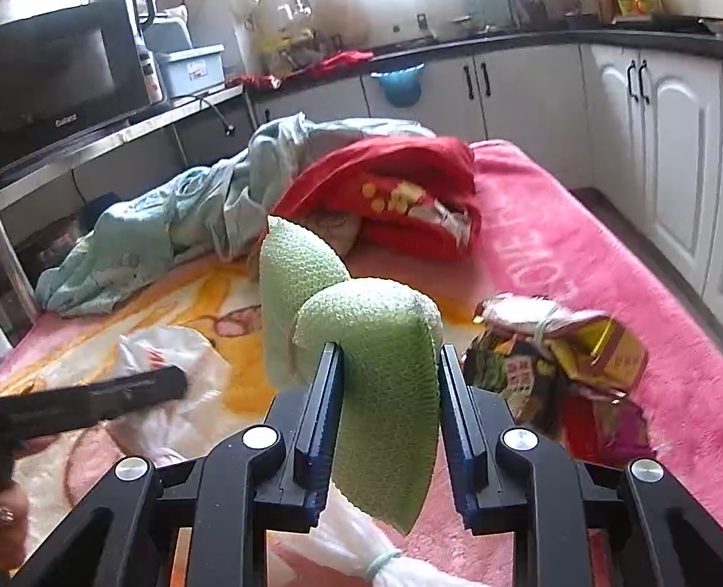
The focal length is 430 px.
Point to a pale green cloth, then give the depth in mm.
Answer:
(171, 221), 573 mm

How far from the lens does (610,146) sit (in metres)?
1.262

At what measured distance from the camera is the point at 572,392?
0.210 meters

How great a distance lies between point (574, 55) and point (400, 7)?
36.41 inches

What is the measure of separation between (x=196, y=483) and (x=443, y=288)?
0.331m

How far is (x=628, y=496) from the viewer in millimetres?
61

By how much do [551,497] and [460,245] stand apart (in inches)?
13.06

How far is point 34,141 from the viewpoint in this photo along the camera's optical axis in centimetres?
56.1

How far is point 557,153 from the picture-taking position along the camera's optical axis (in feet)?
4.881

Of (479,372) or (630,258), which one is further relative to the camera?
(630,258)

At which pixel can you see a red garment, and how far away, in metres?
(393,193), 0.401 metres

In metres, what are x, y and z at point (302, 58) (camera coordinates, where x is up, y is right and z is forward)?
(1.051, -0.285, 1.707)

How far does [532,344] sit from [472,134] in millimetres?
1445

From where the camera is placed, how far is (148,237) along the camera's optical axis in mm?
575

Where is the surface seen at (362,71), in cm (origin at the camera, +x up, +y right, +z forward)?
(80.3, -0.5, 140.0)

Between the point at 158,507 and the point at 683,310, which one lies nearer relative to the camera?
the point at 158,507

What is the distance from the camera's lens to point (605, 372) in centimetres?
17.1

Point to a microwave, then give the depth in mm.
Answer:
[46, 89], 555 mm

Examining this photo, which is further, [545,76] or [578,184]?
[578,184]

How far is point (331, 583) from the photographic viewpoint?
0.185 m
